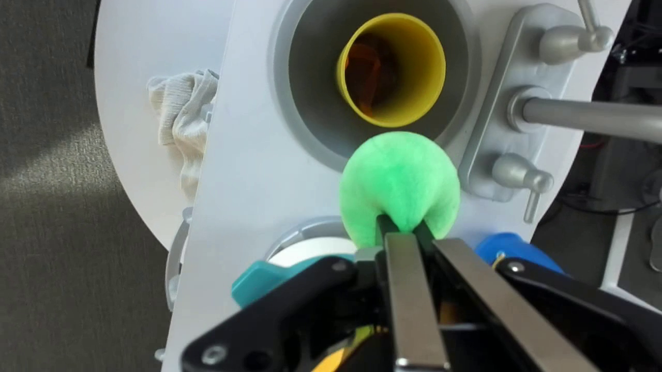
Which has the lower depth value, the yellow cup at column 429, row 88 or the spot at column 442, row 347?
spot at column 442, row 347
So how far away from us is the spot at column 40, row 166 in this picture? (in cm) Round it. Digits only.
134
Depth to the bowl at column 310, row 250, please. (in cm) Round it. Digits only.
26
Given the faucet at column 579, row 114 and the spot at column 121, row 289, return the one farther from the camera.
spot at column 121, row 289
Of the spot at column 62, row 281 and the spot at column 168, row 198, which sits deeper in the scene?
spot at column 62, row 281
